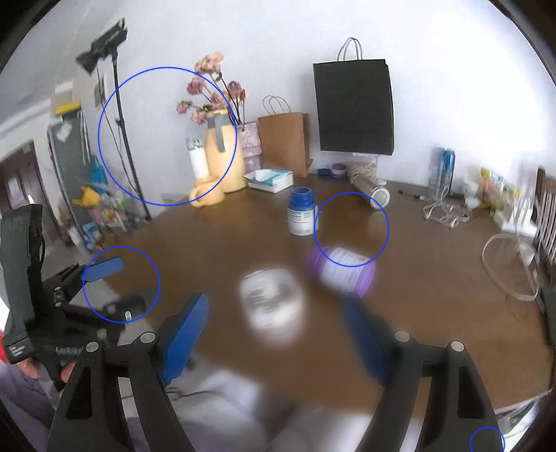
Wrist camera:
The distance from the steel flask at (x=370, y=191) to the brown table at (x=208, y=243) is 440 millimetres.
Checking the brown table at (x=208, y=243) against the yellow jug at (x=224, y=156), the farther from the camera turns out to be the yellow jug.
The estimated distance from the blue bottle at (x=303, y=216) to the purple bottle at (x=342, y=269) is 174 millimetres.
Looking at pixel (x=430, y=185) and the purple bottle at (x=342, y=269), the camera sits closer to the purple bottle at (x=342, y=269).
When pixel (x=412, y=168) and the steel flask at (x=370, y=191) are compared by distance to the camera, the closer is the steel flask at (x=370, y=191).
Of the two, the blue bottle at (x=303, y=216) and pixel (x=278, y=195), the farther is pixel (x=278, y=195).
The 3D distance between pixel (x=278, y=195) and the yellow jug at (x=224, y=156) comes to 238 millimetres.
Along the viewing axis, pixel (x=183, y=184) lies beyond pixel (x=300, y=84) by 601 millimetres.
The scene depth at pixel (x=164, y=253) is 474 millimetres.
